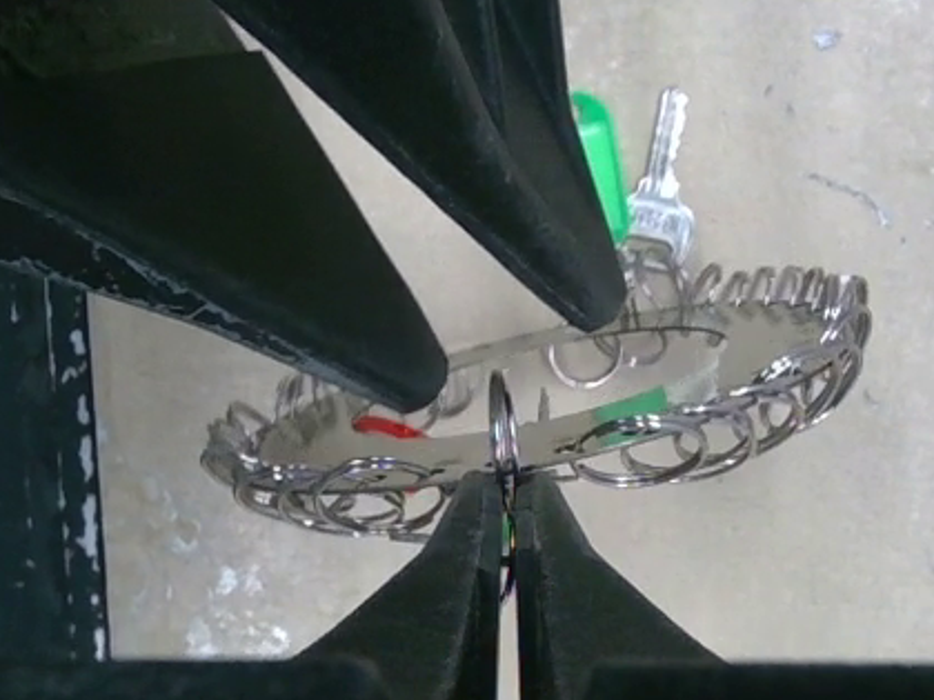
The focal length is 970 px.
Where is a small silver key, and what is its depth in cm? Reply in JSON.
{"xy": [663, 218], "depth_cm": 28.6}
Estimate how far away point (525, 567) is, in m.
0.104
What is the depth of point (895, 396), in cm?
28.8
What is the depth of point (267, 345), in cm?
12.1
